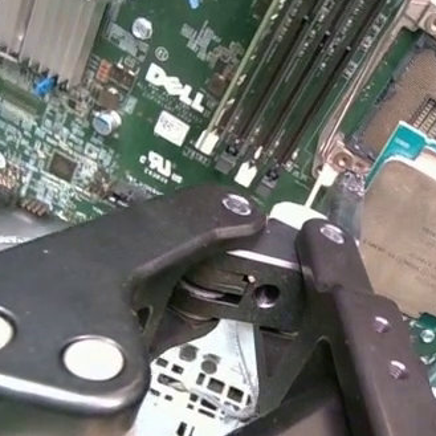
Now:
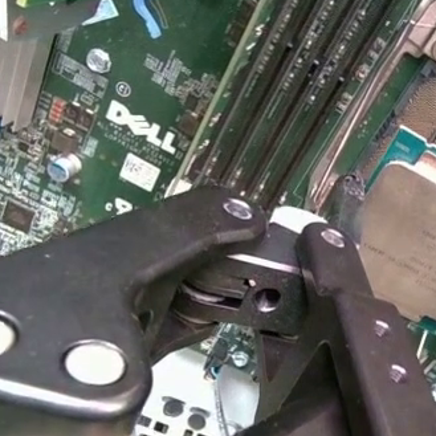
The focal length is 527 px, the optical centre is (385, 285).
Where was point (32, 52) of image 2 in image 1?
[89, 18]
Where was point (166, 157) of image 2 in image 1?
[195, 115]
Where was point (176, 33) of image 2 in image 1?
[210, 6]
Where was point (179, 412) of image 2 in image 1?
[193, 358]
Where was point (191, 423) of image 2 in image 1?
[204, 367]
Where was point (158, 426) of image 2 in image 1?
[175, 367]
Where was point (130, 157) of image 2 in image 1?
[164, 114]
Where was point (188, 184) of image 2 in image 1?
[216, 137]
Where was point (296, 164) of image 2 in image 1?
[307, 123]
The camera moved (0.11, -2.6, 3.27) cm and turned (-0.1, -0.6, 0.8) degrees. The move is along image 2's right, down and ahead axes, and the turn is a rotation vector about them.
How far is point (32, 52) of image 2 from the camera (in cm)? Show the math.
Match in image 1: (89, 18)
Lens distortion: too large to triangulate
Depth ≈ 17.1 cm
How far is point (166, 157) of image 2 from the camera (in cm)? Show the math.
Match in image 1: (195, 115)
Lens distortion: small
With the camera's turn undone = (195, 115) rotated by (0.1, 0.6, -0.8) degrees = (199, 117)
Parallax in y = 117 - 157 = -40 px
Pixels from centre = 117 - 285 = -168 px
Depth = (focal length × move down - pixels from centre × move ahead) / parallax = (527 × (-2.6) - (-168) × 3.27) / (-40) = (-1370.2 - (-549.36)) / (-40) = -820.84 / (-40) = 20.5 cm
